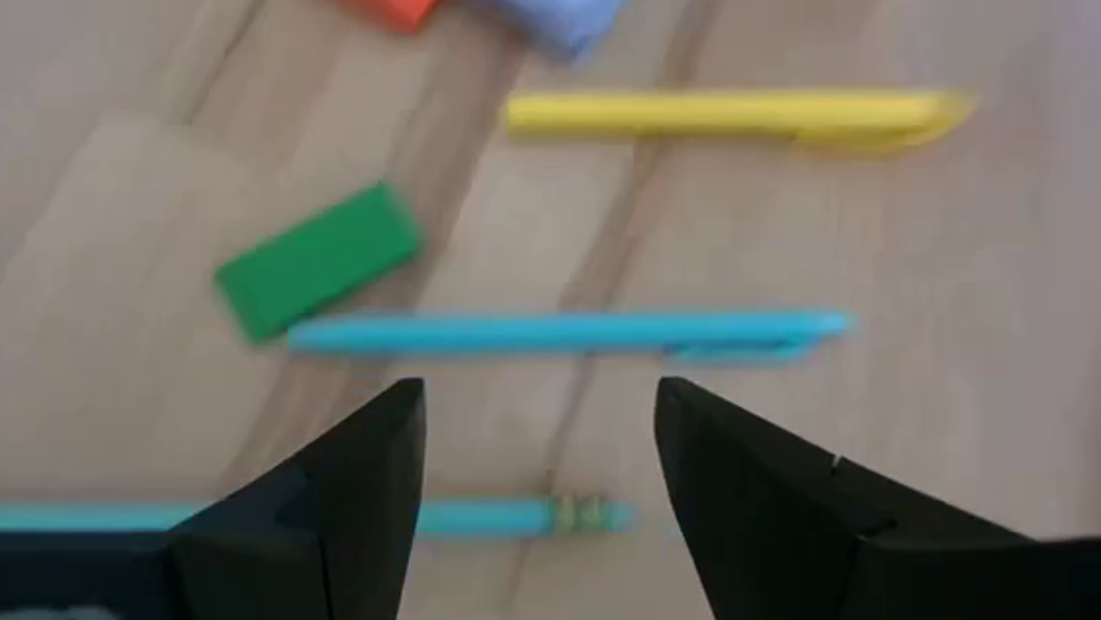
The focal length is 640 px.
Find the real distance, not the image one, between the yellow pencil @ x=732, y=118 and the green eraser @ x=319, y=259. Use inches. Roughly 4.7 inches.
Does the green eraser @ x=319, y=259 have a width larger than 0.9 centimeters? yes
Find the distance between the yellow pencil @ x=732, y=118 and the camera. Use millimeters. The yellow pencil @ x=732, y=118 sits about 176 millimeters away.
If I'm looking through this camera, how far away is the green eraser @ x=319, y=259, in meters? Depth: 0.153 meters.
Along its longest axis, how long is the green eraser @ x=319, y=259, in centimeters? Roughly 5.0 centimeters at its longest.
